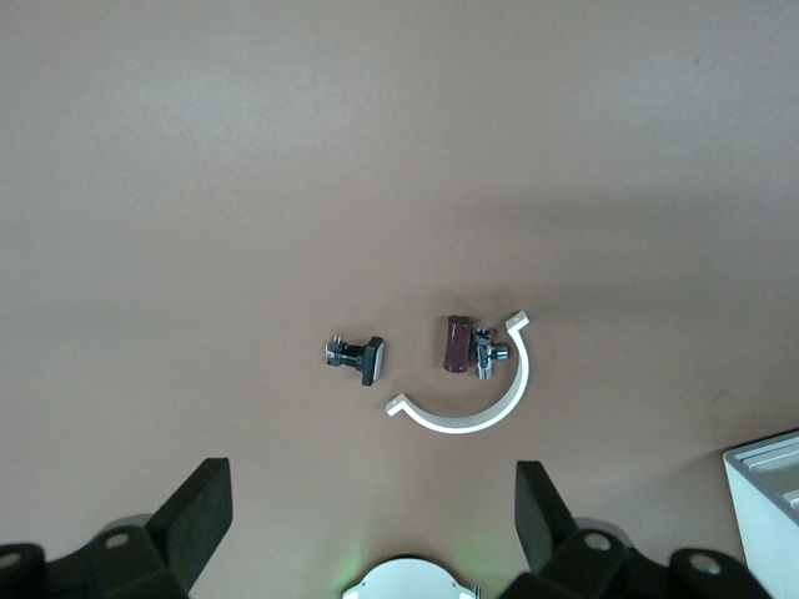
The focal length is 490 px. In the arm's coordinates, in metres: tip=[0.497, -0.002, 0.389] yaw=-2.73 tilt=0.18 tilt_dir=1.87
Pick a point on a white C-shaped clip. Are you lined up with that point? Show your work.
White C-shaped clip: pixel (472, 423)
Going straight down, the gripper lands at: (400, 267)
Error right in the image ≈ 0.083 m
Error up in the image ≈ -0.193 m
Image right, in the arm's axes = (cos(yaw), sin(yaw)) = (cos(-2.73), sin(-2.73)) = (-0.916, -0.400)
Image up, in the arm's axes = (-sin(yaw), cos(yaw)) = (0.400, -0.916)
Move = error right × image right + error up × image up = 0.083 × (-0.916, -0.400) + (-0.193) × (0.400, -0.916) = (-0.153, 0.144) m
Goal = tip + move = (0.497, -0.002) + (-0.153, 0.144) = (0.344, 0.142) m
Length of the move = √((-0.153)² + 0.144²) = 0.210 m
Lined up (within 0.02 m)? 0.210 ≥ 0.02, so no
